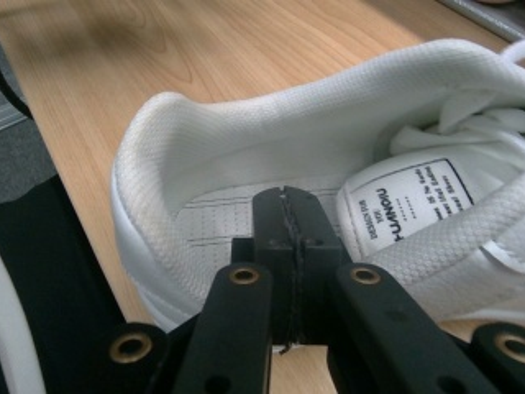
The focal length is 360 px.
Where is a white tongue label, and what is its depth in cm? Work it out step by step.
Pixel: (417, 194)
Edge pixels: (356, 222), (458, 177)
Size in pixels = √((458 - 356)² + (222 - 177)²) = 111 px
Actual size ≈ 4.3 cm
Depth = focal length × actual size / size in pixels = 360 × 4.3 / 111 = 13.9 cm
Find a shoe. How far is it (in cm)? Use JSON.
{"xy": [415, 119], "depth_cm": 14.4}
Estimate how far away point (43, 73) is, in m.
0.252
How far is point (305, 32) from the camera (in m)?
0.263
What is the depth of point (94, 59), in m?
0.256
